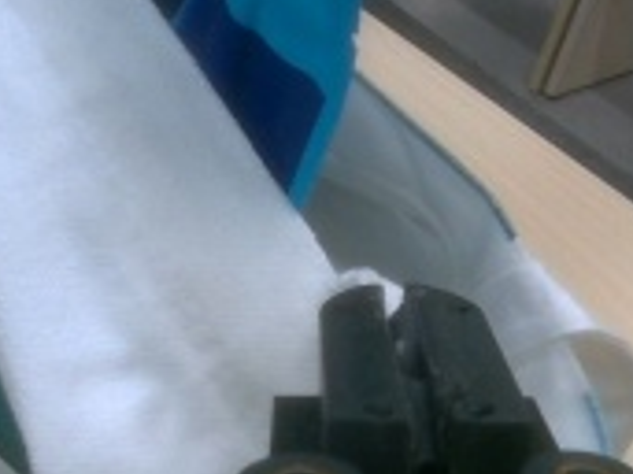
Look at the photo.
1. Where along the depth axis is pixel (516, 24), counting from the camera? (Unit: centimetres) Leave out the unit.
198.4
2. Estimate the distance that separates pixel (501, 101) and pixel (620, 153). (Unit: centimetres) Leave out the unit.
26.3
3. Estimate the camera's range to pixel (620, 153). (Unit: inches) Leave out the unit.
64.7
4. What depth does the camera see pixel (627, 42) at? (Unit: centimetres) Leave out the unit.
179.2
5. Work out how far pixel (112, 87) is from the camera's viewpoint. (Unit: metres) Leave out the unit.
0.167
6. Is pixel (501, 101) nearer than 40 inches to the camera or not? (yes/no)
no
